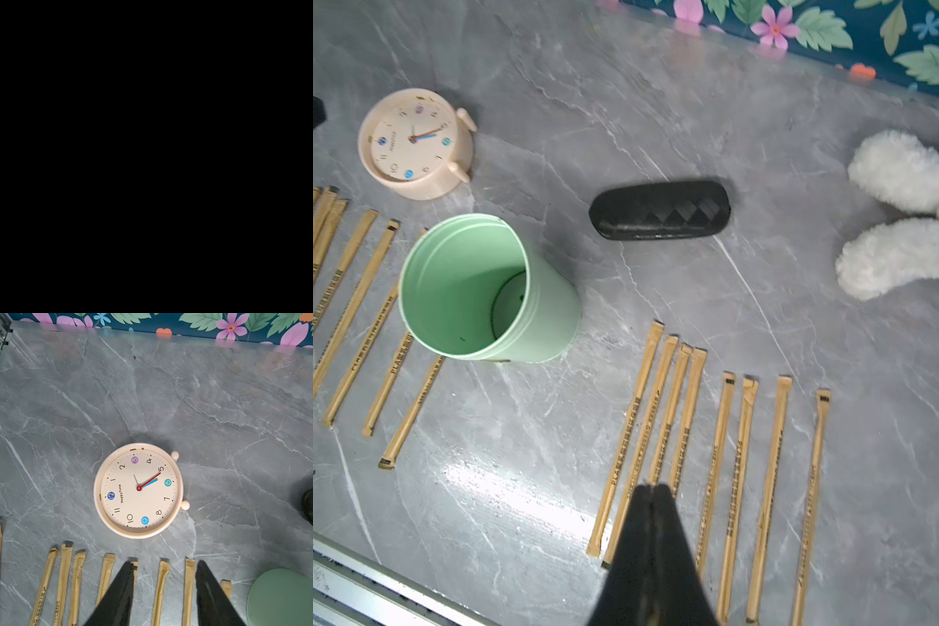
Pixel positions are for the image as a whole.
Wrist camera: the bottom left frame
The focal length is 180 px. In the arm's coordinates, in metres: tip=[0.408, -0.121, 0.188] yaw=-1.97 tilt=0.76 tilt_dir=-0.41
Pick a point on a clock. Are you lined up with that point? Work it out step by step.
Clock: pixel (138, 489)
Spot straight below the gripper: (165, 541)
Offset right in the picture ≈ -0.037 m
Offset up in the picture ≈ 0.066 m
Picture right, in the arm's axes = (cos(yaw), sin(yaw)) = (cos(-1.97), sin(-1.97)) = (-0.389, -0.921)
Picture up, in the arm's axes = (-sin(yaw), cos(yaw)) = (0.921, -0.389)
Move = offset right × picture right + offset up × picture up = -0.037 × (-0.389, -0.921) + 0.066 × (0.921, -0.389) = (0.075, 0.008) m
New position = tip + move = (0.408, -0.121) + (0.075, 0.008) = (0.483, -0.113) m
Distance to move = √(0.075² + 0.008²) = 0.075 m
Lined up (within 0.02 m)? 0.075 ≥ 0.02, so no
